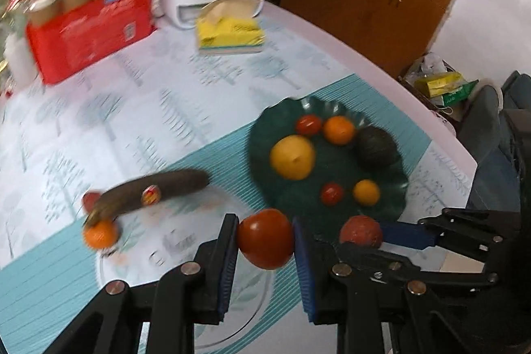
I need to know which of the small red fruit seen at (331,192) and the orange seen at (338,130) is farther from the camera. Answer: Of the small red fruit seen at (331,192) and the orange seen at (338,130), the more remote from the camera is the orange.
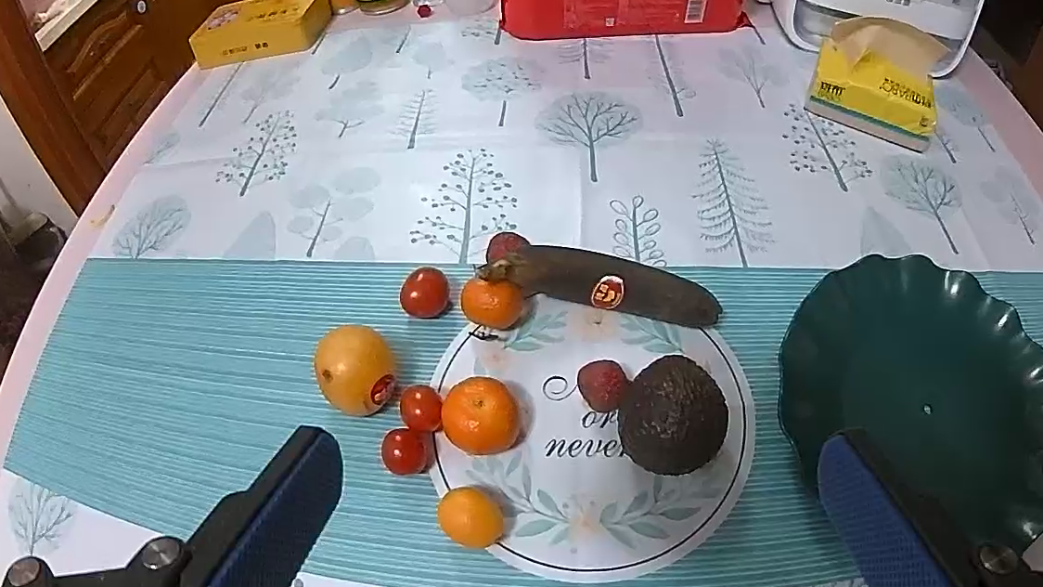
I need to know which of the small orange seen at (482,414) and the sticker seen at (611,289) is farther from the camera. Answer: Of the small orange seen at (482,414) and the sticker seen at (611,289), the more remote from the camera is the sticker.
